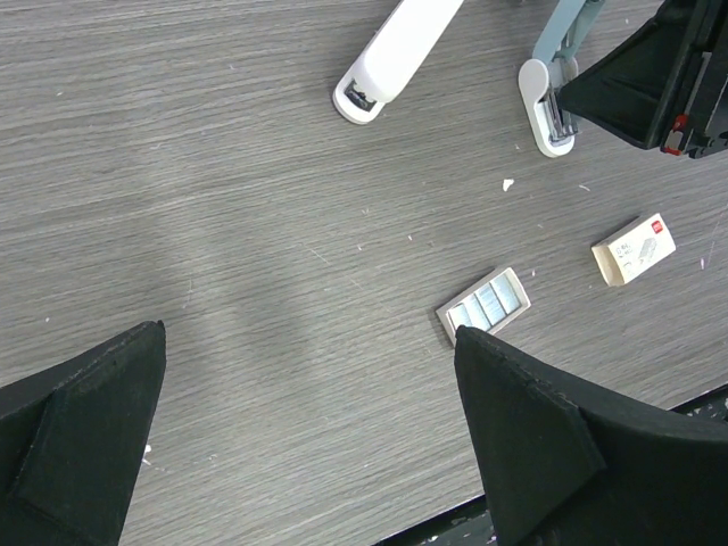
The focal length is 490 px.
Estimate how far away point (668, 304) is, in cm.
36.7
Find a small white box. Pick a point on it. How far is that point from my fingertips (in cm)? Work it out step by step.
Where the fingertips would meet: at (308, 335), depth ≈ 14.9 cm
Small white box: at (640, 243), depth ≈ 34.1 cm
Ahead = object depth - fingertip depth = 34.1 - 14.9 = 19.2 cm
Right of the fingertips ≈ 22.9 cm
Down from the fingertips ≈ -4.1 cm
Distance = sqrt(ahead^2 + right^2 + down^2) = sqrt(19.2^2 + 22.9^2 + (-4.1)^2) = 30.2 cm
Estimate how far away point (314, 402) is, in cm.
28.6
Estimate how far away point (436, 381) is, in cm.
30.9
